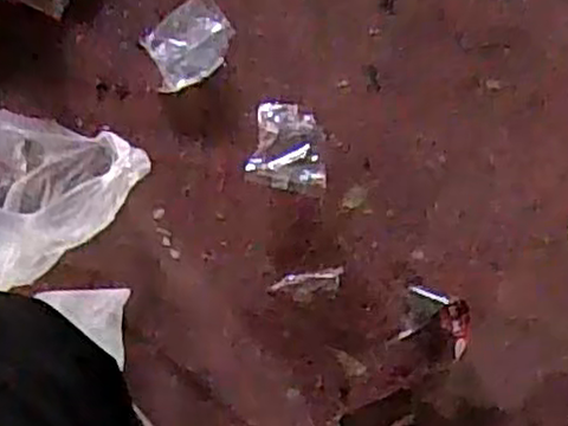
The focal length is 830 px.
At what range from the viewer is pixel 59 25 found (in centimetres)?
105.2

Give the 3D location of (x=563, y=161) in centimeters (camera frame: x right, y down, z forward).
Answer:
(32.7, -6.0, 96.3)

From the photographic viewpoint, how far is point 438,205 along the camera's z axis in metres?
0.961

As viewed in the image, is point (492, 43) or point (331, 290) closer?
point (331, 290)

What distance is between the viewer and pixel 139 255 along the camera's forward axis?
3.105ft

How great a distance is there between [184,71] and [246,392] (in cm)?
39.0

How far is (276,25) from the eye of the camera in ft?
3.428

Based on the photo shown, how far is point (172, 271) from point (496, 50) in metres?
0.476

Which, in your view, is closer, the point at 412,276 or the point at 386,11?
the point at 412,276

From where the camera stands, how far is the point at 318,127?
974 mm

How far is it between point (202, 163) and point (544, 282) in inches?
16.24

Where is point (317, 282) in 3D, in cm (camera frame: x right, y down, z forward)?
(3.8, 7.8, 93.1)

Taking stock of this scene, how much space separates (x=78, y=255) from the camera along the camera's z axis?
93.9 centimetres

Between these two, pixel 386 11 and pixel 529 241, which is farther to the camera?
pixel 386 11

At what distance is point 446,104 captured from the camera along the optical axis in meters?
1.002

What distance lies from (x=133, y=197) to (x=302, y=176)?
19.7cm

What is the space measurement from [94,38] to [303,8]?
0.875ft

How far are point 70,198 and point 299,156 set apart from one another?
0.263 m

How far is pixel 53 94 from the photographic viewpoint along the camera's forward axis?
1019mm

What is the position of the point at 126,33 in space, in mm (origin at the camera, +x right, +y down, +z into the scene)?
(-199, -226, 1054)

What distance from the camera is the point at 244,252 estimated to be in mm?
945
